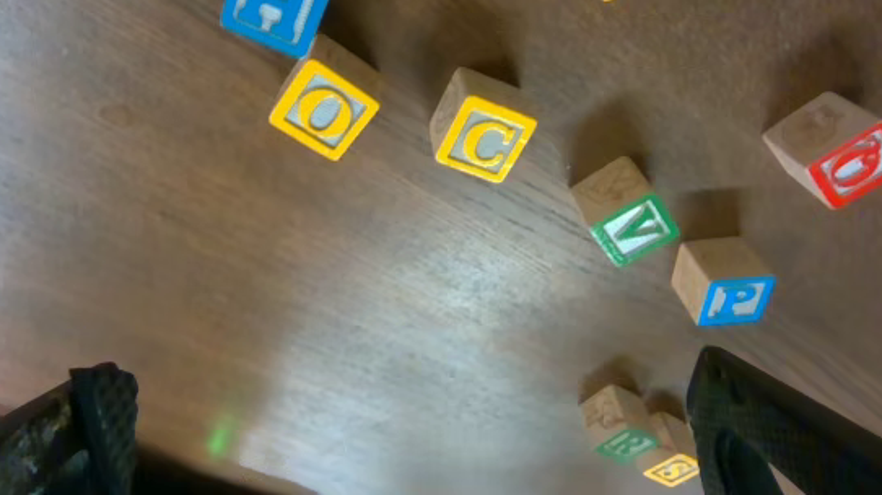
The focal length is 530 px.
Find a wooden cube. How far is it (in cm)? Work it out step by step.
Location: (835, 145)
Edges: (808, 105), (865, 192)
Span in the image = √((865 - 808)² + (192 - 105)²) = 104 px
Physical span ≈ 4.2 cm
Distance from the camera = focal length · physical span / span in the image = 530 · 4.2 / 104 = 21.4 cm
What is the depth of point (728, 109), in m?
0.227
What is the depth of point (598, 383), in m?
0.335
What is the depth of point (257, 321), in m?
0.298
